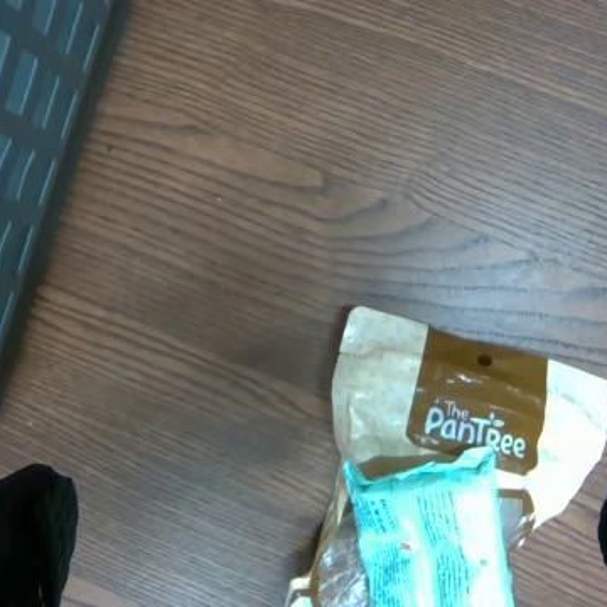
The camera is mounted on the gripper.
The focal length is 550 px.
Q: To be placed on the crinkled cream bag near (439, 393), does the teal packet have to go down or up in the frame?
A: Up
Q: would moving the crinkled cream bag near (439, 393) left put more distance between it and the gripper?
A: No
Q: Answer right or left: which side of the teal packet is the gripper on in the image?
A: Left
